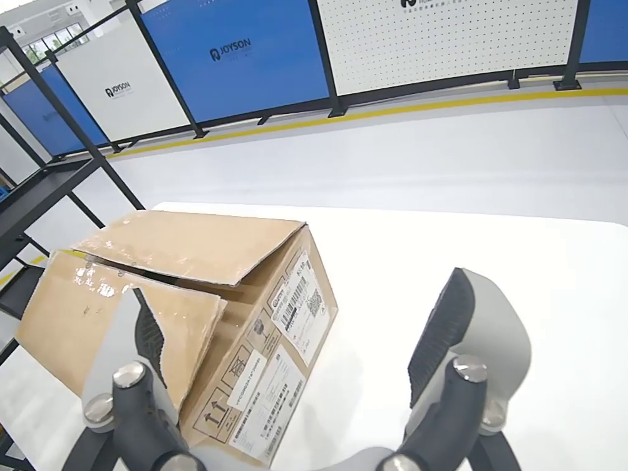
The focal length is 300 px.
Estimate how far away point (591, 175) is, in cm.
126.9
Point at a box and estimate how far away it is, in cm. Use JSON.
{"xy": [257, 349], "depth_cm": 27.2}
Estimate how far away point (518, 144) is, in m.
1.537
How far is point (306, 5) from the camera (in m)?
1.963
